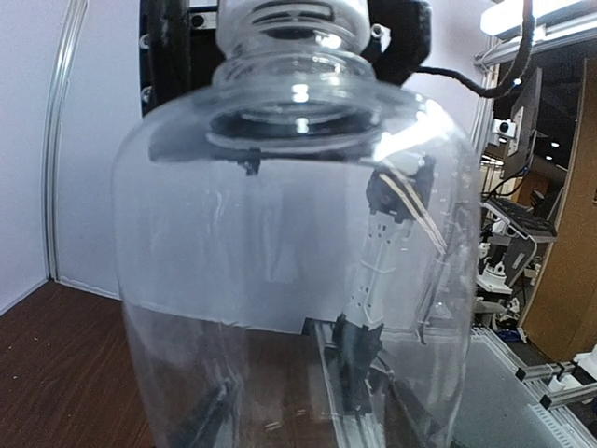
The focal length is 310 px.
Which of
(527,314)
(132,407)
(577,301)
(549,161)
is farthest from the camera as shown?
(549,161)

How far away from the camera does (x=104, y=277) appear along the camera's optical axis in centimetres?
69.0

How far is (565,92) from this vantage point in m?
2.877

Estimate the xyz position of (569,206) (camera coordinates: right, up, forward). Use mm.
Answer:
(2348, 236, 2128)

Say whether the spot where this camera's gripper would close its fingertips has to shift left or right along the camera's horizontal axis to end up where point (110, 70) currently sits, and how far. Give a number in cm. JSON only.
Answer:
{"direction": "left", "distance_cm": 45.7}

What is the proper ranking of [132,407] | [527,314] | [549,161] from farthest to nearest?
[549,161]
[527,314]
[132,407]

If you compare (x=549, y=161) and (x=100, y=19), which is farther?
(x=549, y=161)

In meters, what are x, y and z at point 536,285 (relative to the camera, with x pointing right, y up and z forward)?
(2.183, -0.492, 2.410)

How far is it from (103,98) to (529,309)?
3359 millimetres

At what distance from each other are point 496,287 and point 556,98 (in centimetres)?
388.7

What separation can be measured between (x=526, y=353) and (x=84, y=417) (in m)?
2.849

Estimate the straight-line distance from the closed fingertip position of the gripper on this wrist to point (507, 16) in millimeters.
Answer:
686

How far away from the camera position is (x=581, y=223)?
196.2 centimetres

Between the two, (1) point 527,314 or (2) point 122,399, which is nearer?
(2) point 122,399

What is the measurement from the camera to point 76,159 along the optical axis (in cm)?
61.1

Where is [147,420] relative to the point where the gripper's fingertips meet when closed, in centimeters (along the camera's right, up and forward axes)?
(-23.5, -22.3, 27.4)

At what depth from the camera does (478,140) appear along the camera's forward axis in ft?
2.135

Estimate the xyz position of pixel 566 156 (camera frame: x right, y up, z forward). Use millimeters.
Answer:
(3608, 1066, 3245)

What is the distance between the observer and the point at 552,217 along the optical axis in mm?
2356

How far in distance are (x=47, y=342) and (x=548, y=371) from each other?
1.152m

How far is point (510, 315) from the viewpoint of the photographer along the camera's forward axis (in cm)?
255.1

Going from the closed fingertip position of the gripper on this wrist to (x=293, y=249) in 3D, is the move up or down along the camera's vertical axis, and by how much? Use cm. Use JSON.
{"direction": "up", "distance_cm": 5.0}

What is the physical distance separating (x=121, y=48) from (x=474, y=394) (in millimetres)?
1104

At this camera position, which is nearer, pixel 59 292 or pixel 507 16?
pixel 507 16

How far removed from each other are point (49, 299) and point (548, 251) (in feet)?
11.018

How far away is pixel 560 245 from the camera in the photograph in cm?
219.8

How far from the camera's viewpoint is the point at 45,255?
0.634m
